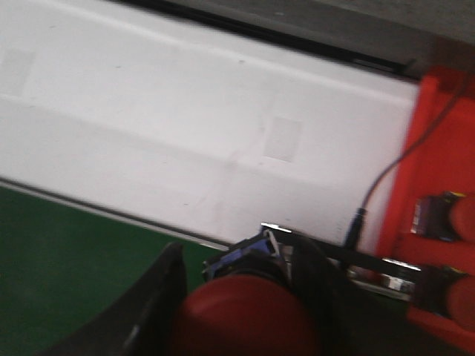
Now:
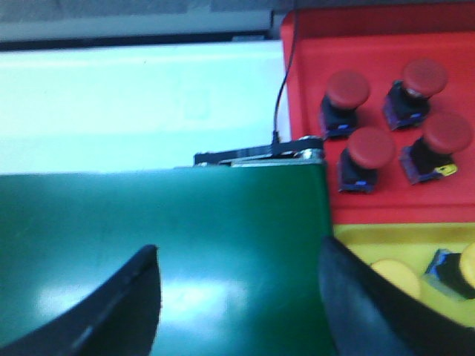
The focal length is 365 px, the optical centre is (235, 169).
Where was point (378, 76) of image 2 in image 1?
out of view
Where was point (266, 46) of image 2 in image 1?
[391, 86]
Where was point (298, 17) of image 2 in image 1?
[450, 74]
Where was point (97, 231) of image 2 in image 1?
hidden
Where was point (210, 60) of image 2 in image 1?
[319, 83]
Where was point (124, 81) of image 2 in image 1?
[212, 78]
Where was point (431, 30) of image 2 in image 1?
out of view
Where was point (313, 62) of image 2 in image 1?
[442, 128]
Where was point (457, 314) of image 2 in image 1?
out of view
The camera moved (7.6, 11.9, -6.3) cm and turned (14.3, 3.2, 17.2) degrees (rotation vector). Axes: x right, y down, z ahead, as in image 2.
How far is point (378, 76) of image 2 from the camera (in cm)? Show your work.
In image 1: out of view, so can't triangulate
Estimated depth: about 40.7 cm
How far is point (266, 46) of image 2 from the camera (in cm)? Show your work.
In image 1: (391, 86)
Lens distortion: small
Without the rotation = (391, 86) rotated by (-14.3, -3.2, -17.2) degrees = (346, 141)
Disparity in y = 141 - 46 = 95 px
Pixels from centre = 141 - 169 = -28 px
Depth = (focal length * move down - pixels from centre * move ahead) / disparity = (365 * 11.9 - (-28) * (-6.3)) / 95 = (4343.5 - 176.4) / 95 = 4167.1 / 95 = 43.9 cm
